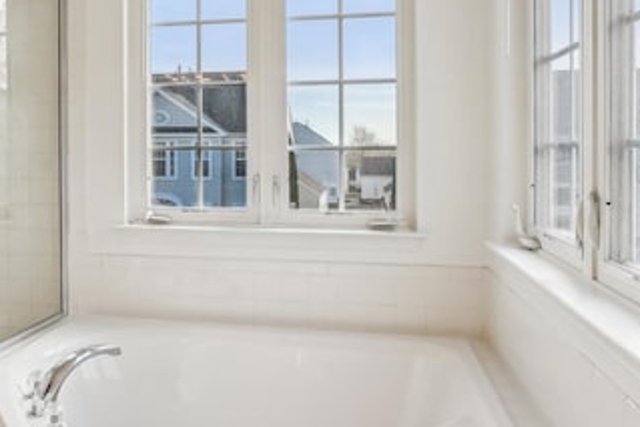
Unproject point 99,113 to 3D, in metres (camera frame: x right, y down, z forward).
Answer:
(-0.89, -0.40, 2.29)

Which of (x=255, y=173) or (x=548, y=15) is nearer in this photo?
(x=548, y=15)

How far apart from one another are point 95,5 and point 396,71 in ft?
4.03

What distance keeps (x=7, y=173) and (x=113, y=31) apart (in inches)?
27.7

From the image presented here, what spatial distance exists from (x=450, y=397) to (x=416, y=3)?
134cm

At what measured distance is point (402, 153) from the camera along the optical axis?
2.33m

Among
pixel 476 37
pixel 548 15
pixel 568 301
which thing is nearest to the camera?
pixel 568 301

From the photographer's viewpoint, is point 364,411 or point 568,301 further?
point 364,411

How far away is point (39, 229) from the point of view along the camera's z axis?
7.23 feet

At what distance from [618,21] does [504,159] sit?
78 centimetres

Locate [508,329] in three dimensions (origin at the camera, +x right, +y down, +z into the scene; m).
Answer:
(0.55, 0.34, 1.94)

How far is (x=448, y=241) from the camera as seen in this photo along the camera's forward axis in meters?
2.27

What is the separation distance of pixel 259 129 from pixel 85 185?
746 mm

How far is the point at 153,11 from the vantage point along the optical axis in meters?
2.33

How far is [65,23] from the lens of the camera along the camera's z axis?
226 cm

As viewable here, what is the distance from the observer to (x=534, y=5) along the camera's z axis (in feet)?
6.12

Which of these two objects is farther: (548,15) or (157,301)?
(157,301)

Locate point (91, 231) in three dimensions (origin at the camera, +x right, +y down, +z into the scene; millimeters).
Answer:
(-932, 73, 2341)

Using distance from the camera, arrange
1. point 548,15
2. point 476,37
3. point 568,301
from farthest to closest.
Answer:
point 476,37 → point 548,15 → point 568,301

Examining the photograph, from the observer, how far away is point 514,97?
1970 mm

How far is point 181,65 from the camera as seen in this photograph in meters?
2.34

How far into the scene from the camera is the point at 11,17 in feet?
6.42

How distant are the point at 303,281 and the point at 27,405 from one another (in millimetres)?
1068
